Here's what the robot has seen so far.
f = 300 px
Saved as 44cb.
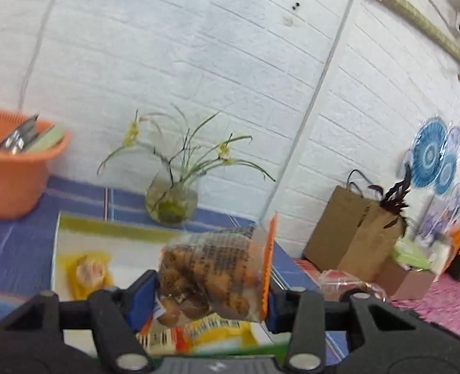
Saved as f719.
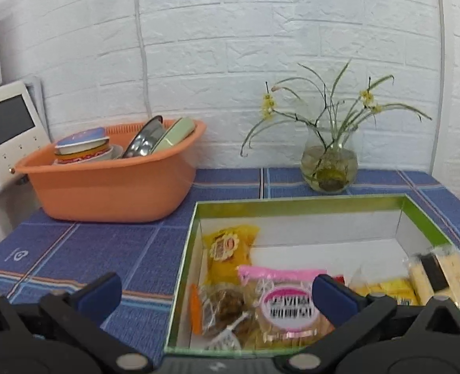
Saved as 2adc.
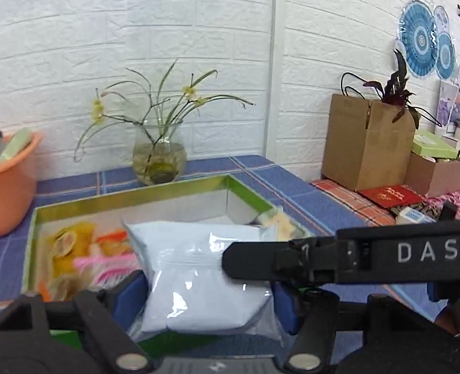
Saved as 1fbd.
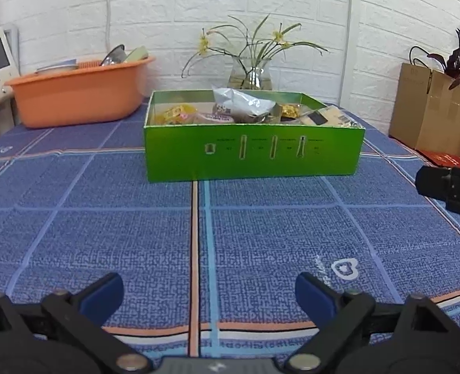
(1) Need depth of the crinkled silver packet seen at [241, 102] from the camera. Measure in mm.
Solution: 360
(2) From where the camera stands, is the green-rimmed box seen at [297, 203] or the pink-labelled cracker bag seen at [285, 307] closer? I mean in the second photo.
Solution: pink-labelled cracker bag
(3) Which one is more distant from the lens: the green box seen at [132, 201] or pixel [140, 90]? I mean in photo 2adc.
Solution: pixel [140, 90]
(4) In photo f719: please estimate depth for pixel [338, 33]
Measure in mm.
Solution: 499
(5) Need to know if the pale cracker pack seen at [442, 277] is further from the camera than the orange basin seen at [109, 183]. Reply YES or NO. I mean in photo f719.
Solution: NO
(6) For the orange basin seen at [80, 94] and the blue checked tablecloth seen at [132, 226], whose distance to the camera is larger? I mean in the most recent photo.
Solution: orange basin
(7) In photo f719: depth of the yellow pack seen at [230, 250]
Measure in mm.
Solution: 297
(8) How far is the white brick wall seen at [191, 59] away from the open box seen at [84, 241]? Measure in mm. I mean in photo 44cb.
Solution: 434
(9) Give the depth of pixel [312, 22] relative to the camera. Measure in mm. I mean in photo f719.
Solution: 497
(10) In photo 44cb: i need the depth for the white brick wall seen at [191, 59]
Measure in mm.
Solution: 584
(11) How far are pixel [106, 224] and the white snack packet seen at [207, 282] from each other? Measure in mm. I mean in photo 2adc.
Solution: 274
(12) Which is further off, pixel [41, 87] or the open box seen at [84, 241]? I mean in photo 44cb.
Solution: pixel [41, 87]
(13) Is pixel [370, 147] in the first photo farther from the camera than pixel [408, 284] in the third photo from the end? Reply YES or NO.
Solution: YES
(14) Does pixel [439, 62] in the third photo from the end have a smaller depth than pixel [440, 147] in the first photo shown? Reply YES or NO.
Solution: YES
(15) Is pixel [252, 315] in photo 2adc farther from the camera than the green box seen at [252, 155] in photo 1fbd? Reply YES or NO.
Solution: NO
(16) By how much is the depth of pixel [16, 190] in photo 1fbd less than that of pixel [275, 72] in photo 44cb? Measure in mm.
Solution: 361
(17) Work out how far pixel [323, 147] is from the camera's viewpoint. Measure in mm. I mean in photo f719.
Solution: 495
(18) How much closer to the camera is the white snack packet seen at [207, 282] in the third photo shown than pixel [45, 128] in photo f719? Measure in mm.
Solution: 506
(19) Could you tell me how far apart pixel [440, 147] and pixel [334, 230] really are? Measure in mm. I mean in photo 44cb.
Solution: 702
